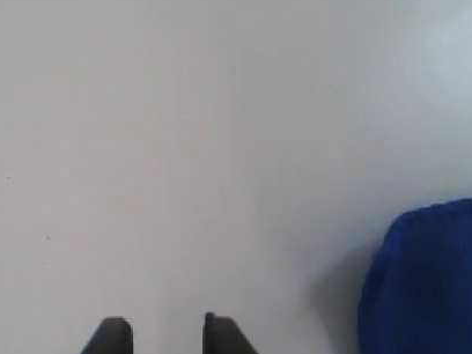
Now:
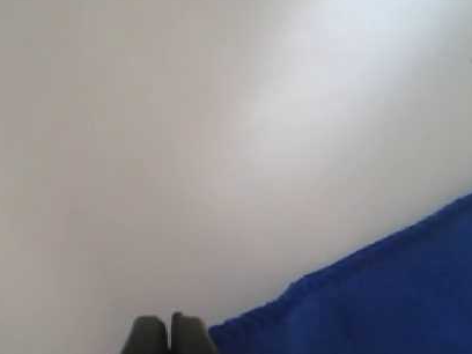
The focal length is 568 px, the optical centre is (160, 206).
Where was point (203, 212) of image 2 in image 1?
[468, 81]
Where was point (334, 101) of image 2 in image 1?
out of view
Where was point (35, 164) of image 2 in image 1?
out of view
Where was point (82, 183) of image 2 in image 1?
[361, 24]
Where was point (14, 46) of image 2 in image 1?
out of view
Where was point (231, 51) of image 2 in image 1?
out of view
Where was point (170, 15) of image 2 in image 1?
out of view
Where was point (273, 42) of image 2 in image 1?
out of view
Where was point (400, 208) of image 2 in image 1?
out of view
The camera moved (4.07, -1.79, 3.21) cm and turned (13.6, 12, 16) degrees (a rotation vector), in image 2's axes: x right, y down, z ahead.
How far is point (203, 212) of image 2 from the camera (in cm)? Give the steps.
Same point in image 1: (468, 81)
Lens distortion: small
With the camera's turn undone = (468, 81) rotated by (-13.6, -12, -16) degrees = (299, 166)
Disparity in x = 299 - 203 = 96 px
Pixels from centre = 299 - 160 = 139 px
Depth = (focal length · move right - pixels from centre · move ahead) / disparity = (568 · 4.07 - 139 · 3.21) / 96 = (2311.76 - 446.19) / 96 = 1865.57 / 96 = 19.4 cm
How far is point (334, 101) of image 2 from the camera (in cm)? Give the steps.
Same point in image 1: out of view, so can't triangulate
Depth by eye ≈ 23.9 cm
